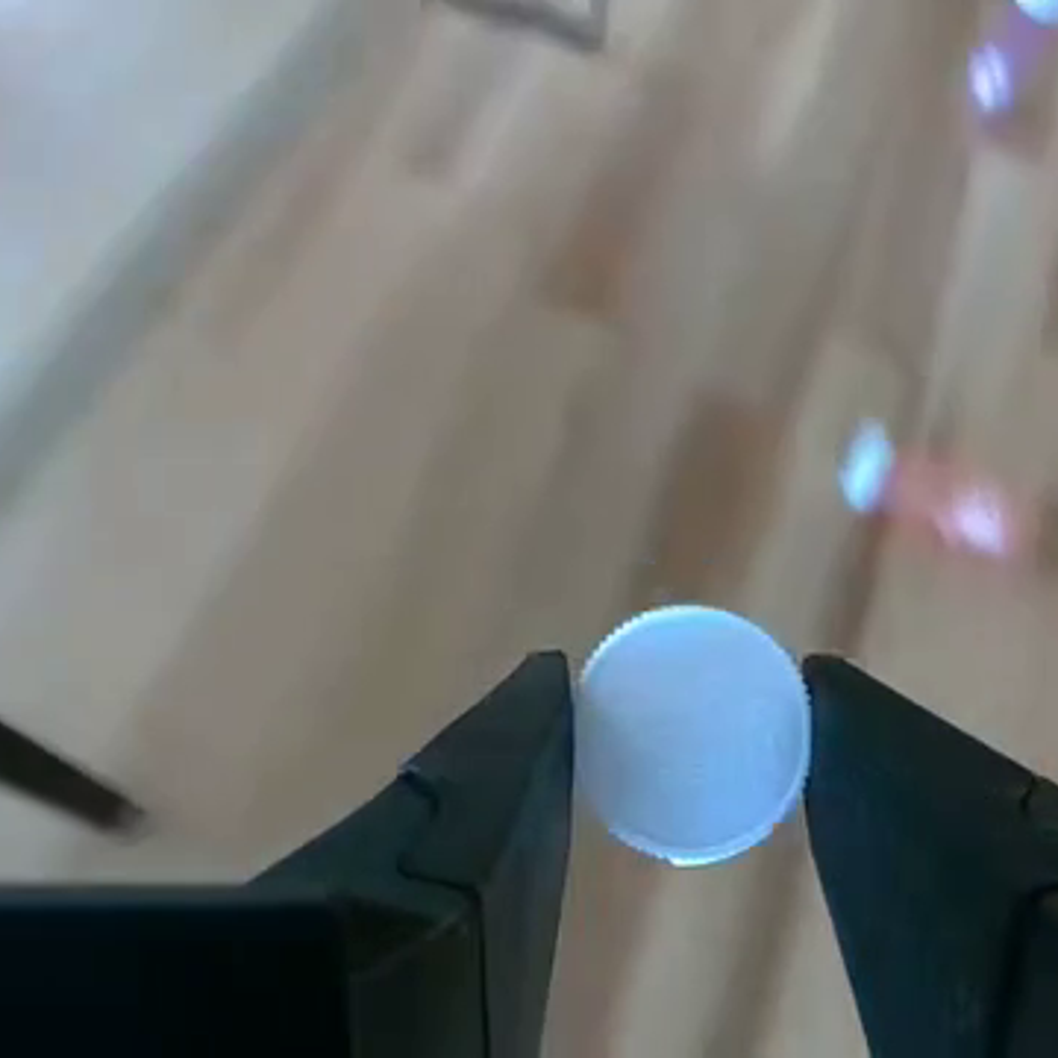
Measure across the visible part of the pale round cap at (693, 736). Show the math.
Real size ≈ 2.6 cm
Edge pixels: (693, 606), (693, 865)
Size in the image = 865 - 606 = 259 px
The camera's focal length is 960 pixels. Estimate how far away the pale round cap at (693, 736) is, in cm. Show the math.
Distance = focal length × real size / size in the image = 960 × 2.6 / 259 = 9.6 cm
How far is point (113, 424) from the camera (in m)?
0.348
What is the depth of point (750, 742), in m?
0.098
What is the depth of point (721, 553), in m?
0.349
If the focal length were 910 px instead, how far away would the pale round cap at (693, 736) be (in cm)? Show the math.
Distance = focal length × real size / size in the image = 910 × 2.6 / 259 = 9.1 cm
